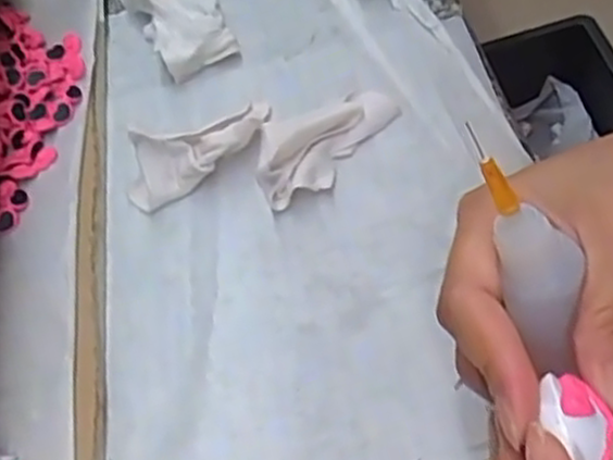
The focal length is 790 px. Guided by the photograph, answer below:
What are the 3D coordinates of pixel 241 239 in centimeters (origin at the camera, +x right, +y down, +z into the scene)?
(-3.0, 0.4, 37.0)

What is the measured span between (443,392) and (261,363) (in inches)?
2.96

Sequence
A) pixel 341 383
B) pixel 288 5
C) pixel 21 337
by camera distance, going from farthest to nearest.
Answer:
1. pixel 288 5
2. pixel 21 337
3. pixel 341 383

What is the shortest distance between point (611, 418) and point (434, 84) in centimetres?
23.5

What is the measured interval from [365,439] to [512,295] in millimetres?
114

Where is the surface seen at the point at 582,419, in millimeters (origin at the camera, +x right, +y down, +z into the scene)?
(67, 46, 192)

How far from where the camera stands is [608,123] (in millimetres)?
1319

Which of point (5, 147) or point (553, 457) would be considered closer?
point (553, 457)

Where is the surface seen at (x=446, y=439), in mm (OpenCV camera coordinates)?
(53, 78, 299)

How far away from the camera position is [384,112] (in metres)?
0.389

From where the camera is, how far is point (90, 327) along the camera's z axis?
0.344 meters

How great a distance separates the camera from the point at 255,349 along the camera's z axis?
1.095 ft

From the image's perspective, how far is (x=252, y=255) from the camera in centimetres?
36.4

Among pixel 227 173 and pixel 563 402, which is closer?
pixel 563 402

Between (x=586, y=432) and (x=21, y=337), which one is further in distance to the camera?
(x=21, y=337)

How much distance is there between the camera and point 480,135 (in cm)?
38.0

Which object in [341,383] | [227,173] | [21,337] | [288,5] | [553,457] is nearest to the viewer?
[553,457]

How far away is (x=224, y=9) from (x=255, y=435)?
252mm

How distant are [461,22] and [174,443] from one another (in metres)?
0.262

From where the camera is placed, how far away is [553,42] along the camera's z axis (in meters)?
1.285

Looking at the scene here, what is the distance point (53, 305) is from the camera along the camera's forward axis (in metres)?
0.352

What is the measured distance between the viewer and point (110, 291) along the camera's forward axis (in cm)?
36.8

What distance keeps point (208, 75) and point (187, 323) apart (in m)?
0.153
